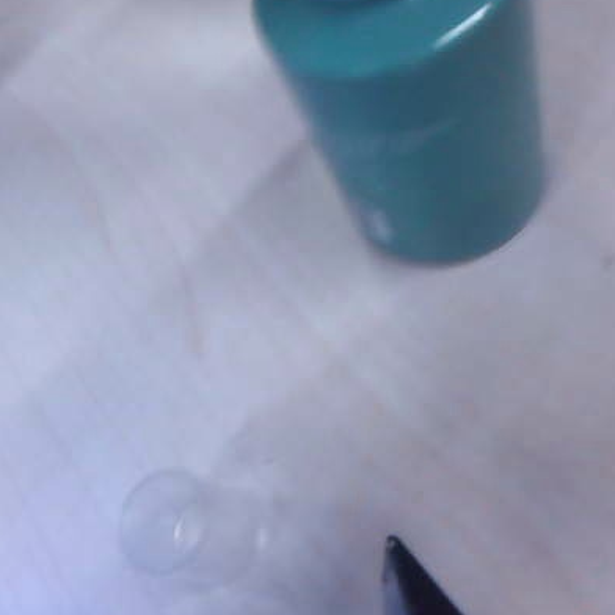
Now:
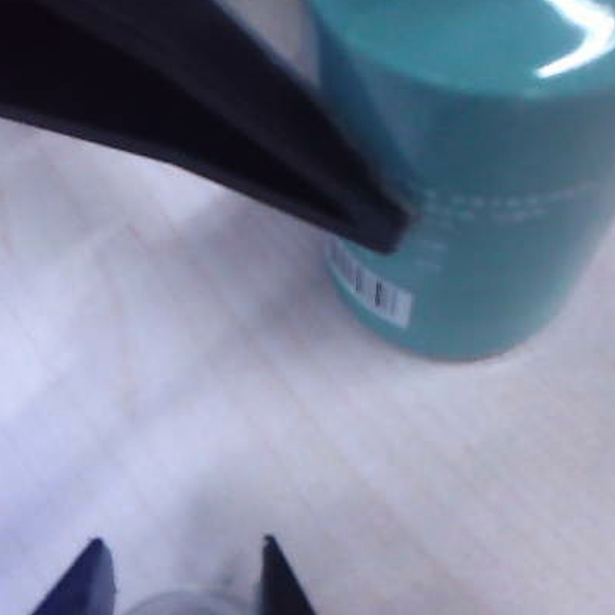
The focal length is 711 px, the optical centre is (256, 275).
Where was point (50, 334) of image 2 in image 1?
[142, 304]
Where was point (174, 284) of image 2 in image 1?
[226, 257]
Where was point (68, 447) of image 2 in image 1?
[158, 381]
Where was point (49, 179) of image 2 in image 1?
[134, 192]
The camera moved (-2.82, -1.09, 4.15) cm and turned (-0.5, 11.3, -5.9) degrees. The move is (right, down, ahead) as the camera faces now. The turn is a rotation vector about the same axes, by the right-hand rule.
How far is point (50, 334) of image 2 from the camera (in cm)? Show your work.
In image 1: (142, 304)
Lens distortion: small
Corrected for the turn = (142, 304) rotated by (0.5, -11.3, 5.9) degrees = (-10, 279)
Disparity in x = -10 - 50 = -60 px
Pixels from centre = -10 - 256 = -266 px
Depth = (focal length * move right - pixels from centre * move ahead) / disparity = (711 * (-2.82) - (-266) * 4.15) / (-60) = (-2005.02 - (-1103.9)) / (-60) = -901.12 / (-60) = 15.0 cm
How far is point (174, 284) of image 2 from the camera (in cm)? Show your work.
In image 1: (226, 257)
Lens distortion: small
Corrected for the turn = (226, 257) rotated by (0.5, -11.3, 5.9) degrees = (85, 240)
Disparity in x = 85 - 174 = -89 px
Pixels from centre = 85 - 256 = -171 px
Depth = (focal length * move right - pixels from centre * move ahead) / disparity = (711 * (-2.82) - (-171) * 4.15) / (-89) = (-2005.02 - (-709.65)) / (-89) = -1295.37 / (-89) = 14.6 cm
